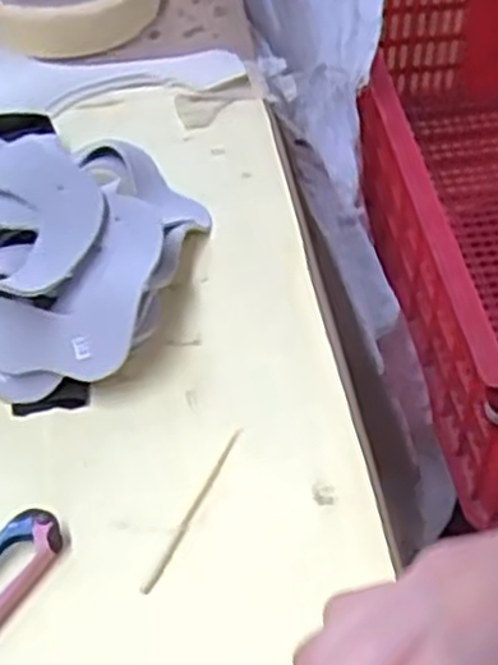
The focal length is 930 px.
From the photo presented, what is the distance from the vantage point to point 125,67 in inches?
18.79

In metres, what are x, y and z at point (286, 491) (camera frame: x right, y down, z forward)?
(0.013, 0.054, 0.310)

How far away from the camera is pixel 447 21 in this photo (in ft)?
3.438

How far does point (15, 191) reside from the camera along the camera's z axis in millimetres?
348

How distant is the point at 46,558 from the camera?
0.970 ft

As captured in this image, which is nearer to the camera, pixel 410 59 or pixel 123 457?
pixel 123 457

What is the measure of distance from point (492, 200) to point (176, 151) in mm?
641

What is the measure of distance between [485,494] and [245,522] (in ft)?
1.470

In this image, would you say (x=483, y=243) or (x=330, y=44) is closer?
(x=330, y=44)

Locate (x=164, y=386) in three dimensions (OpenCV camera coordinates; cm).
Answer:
(-3.1, 2.1, 34.6)

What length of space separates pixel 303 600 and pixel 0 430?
13.0cm

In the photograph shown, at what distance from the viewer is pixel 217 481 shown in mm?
315

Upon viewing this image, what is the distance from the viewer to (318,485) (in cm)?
30.9

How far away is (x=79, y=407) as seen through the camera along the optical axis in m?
0.341

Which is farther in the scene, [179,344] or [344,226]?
[344,226]

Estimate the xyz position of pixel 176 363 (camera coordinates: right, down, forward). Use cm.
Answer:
(-2.7, 1.2, 35.3)

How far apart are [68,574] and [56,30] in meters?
0.288

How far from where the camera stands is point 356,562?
0.283 m

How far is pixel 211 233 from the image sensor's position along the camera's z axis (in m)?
0.395

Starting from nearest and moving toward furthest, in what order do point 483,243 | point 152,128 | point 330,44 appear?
point 152,128 → point 330,44 → point 483,243

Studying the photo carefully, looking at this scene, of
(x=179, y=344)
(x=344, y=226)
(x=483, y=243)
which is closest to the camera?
(x=179, y=344)

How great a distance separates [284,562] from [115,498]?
63 millimetres

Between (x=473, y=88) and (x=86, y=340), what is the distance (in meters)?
0.862
